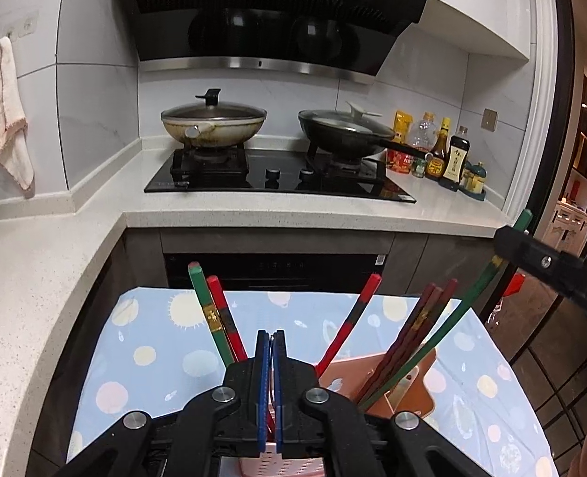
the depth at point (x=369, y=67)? 92.7 cm
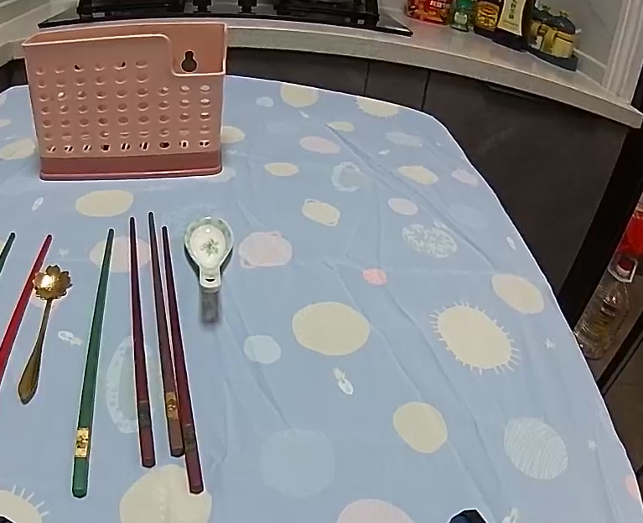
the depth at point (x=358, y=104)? 71.1 cm
